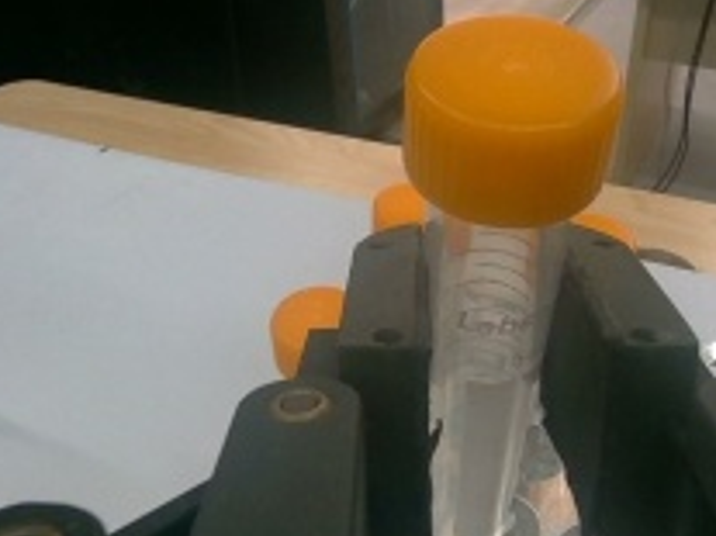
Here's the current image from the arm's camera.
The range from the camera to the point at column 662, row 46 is 1425 millimetres.
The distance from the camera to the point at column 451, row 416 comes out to 92 millimetres.
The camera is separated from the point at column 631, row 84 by 1513 millimetres.
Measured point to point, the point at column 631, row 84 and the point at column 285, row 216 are 1288 millimetres apart.
